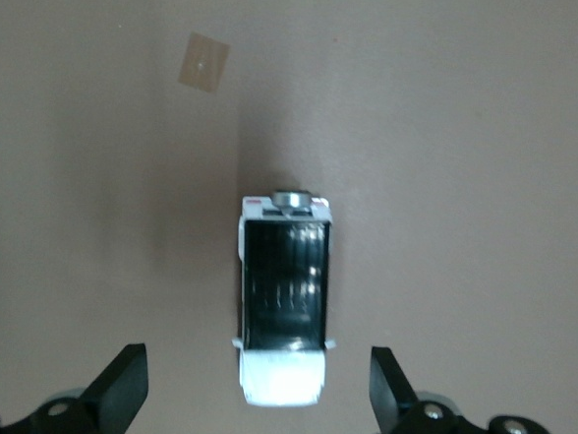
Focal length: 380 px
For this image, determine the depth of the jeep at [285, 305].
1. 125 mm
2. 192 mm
2. 192 mm
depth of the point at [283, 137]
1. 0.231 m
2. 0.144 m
1. 0.231 m
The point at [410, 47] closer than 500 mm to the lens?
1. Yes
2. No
1. Yes
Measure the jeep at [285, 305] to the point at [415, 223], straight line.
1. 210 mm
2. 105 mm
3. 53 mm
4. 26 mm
2. 105 mm
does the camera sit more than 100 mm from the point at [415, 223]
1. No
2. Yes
2. Yes
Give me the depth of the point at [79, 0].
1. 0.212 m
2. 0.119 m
1. 0.212 m
